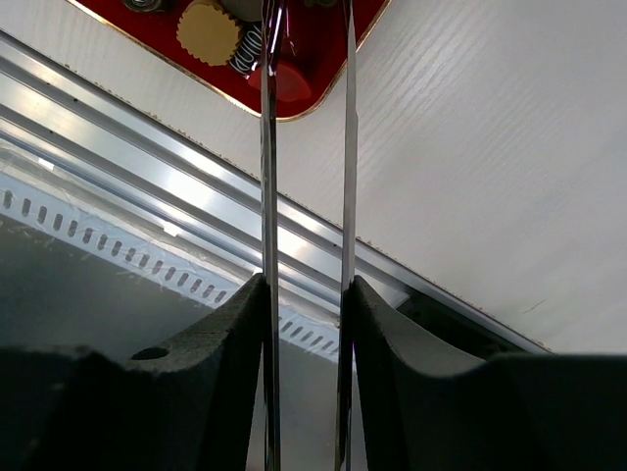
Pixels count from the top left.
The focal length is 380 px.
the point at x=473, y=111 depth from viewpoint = 22 centimetres
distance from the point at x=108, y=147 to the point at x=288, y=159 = 12 centimetres
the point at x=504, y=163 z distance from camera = 24 centimetres
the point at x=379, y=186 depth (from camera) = 25 centimetres
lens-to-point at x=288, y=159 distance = 24 centimetres
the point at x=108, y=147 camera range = 24 centimetres
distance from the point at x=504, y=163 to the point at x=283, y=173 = 14 centimetres
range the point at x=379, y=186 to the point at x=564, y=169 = 12 centimetres
